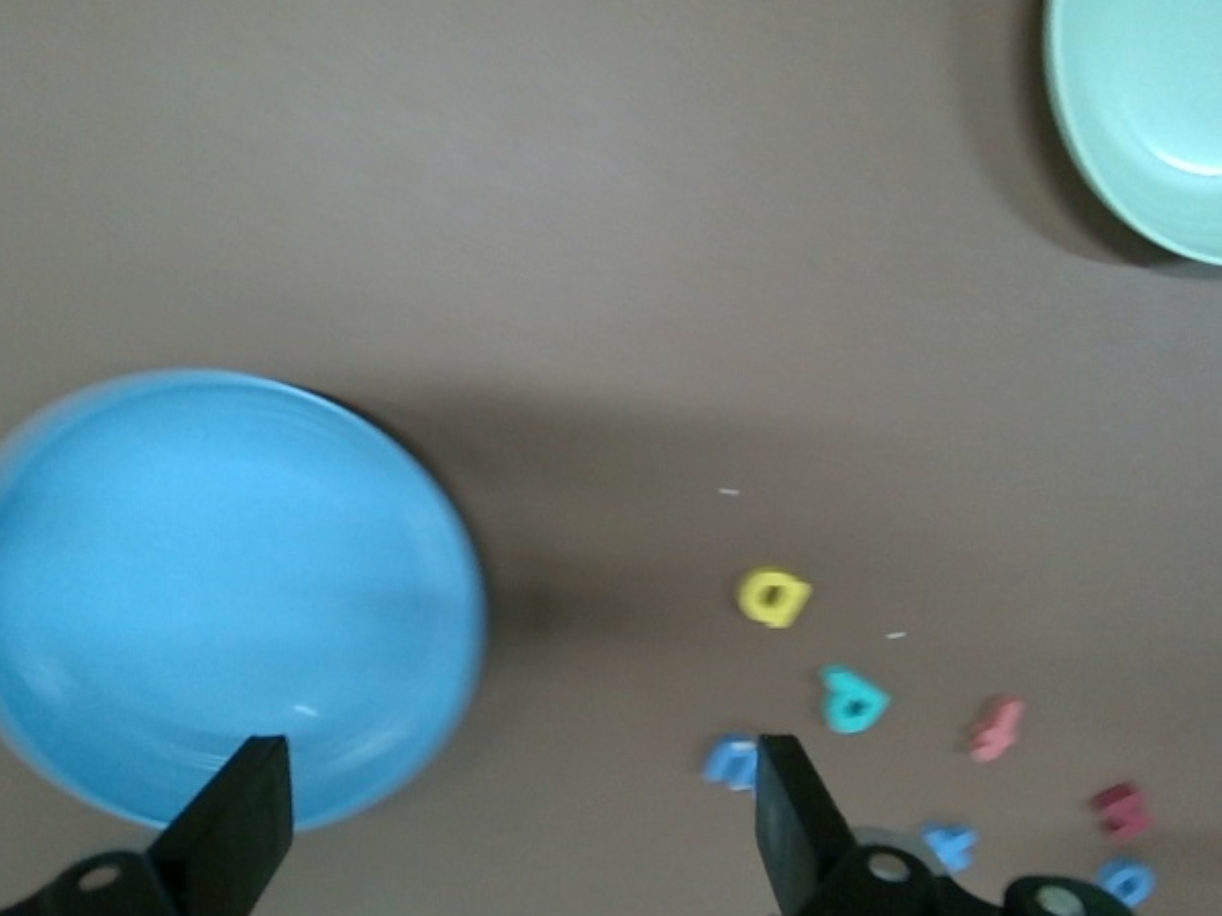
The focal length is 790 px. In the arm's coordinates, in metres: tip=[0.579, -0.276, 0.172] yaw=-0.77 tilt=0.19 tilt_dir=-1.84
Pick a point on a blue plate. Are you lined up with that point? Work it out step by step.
Blue plate: at (213, 588)
Spot straight below the gripper: (512, 495)
Gap right in the picture ≈ -0.126 m
Gap up in the picture ≈ -0.033 m
Picture right, in the arm's axes = (cos(yaw), sin(yaw)) = (cos(-0.77), sin(-0.77)) = (0.718, -0.696)
Picture up, in the arm's axes = (-sin(yaw), cos(yaw)) = (0.696, 0.718)
Move = gap right × picture right + gap up × picture up = -0.126 × (0.718, -0.696) + (-0.033) × (0.696, 0.718) = (-0.113, 0.064) m
Target = tip + move = (0.579, -0.276) + (-0.113, 0.064) = (0.466, -0.212) m
Distance to move = √((-0.113)² + 0.064²) = 0.130 m
Lined up (within 0.02 m)? 0.130 ≥ 0.02, so no
